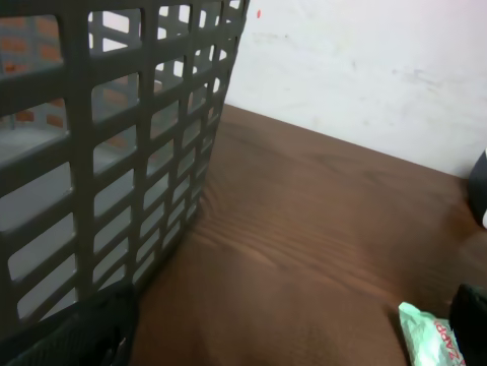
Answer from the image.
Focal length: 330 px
(1) How far ahead along the tool axis is the packet @ (430, 341) from the TCP?
Solution: About 10.9 cm.
(2) Gripper-to-packet @ (430, 341) alignment offset, please.
Solution: 11.1 cm to the right / 15.6 cm down.
(3) in gripper frame, up/down to the grey basket @ (97, 75)?
Solution: 5.7 cm up.
(4) what sideways move puts the gripper in line with the grey basket @ (97, 75)?
Solution: 6.1 cm to the left.
(5) Determine if the end effector, advanced 2 cm along its pointing direction, would still be short of the grey basket @ (97, 75). (yes/no)
Solution: Yes.
